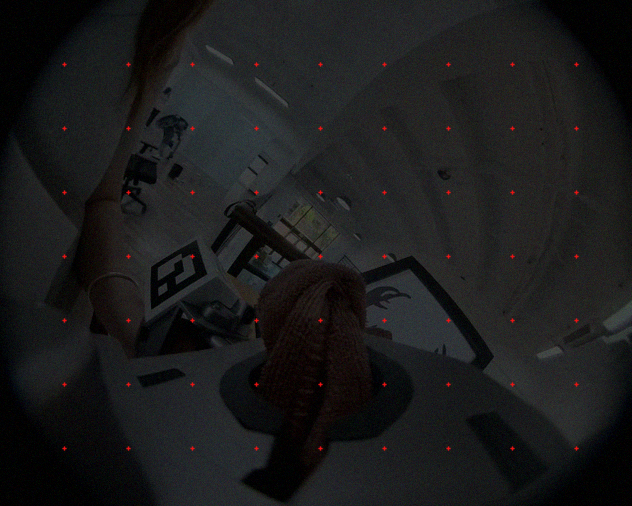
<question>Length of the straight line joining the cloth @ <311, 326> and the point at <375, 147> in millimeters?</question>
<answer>4457</answer>
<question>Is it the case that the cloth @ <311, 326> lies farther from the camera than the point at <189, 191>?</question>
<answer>No.</answer>
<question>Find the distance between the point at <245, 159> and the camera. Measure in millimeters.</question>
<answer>4026</answer>
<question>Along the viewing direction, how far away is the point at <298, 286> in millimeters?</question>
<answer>75</answer>
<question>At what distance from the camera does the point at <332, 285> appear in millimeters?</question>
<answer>77</answer>
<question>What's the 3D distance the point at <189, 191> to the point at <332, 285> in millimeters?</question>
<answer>3630</answer>
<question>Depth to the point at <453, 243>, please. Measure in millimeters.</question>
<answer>3570</answer>
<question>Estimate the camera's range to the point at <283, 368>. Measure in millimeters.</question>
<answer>58</answer>
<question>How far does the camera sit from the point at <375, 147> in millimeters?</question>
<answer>3227</answer>
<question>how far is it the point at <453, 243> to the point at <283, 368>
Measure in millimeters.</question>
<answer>5300</answer>
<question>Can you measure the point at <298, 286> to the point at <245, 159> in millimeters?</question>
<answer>5587</answer>
